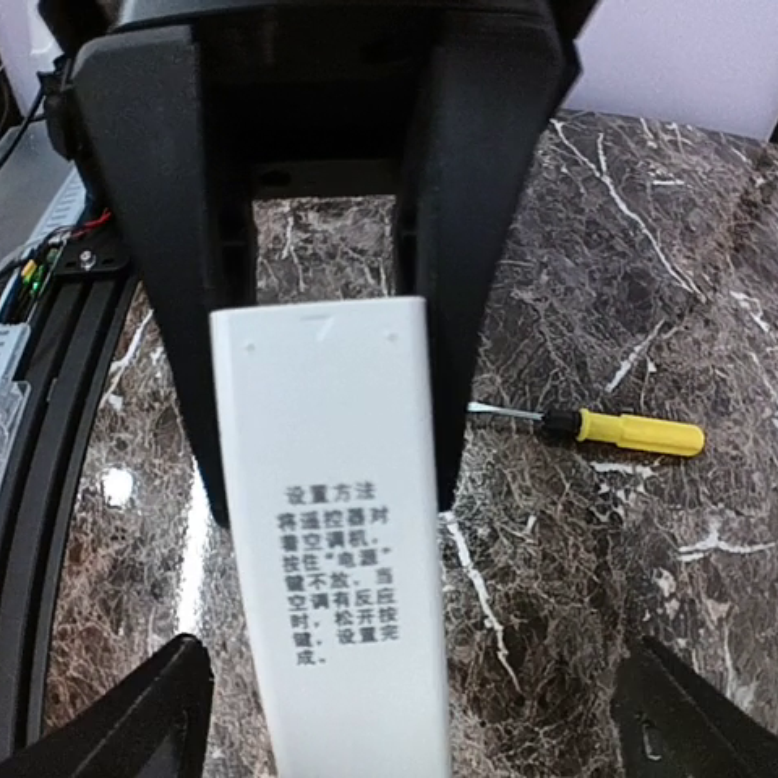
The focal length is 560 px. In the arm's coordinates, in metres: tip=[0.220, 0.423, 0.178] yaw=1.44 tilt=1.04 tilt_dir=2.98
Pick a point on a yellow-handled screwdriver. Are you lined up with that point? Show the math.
Yellow-handled screwdriver: pixel (624, 431)
Spot straight below the gripper: (415, 672)
Gap right in the image: about 0.127 m
Gap up in the image: about 0.141 m
Image right, in the arm's axes = (cos(yaw), sin(yaw)) = (cos(1.44), sin(1.44)) = (0.130, 0.991)
Image up, in the arm's axes = (-sin(yaw), cos(yaw)) = (-0.991, 0.130)
Move = gap right * image right + gap up * image up = 0.127 * (0.130, 0.991) + 0.141 * (-0.991, 0.130) = (-0.123, 0.144) m
New position = tip + move = (0.220, 0.423) + (-0.123, 0.144) = (0.097, 0.567) m
Length of the move = sqrt((-0.123)^2 + 0.144^2) = 0.189 m
Lined up (within 0.02 m)? 0.189 >= 0.02, so no
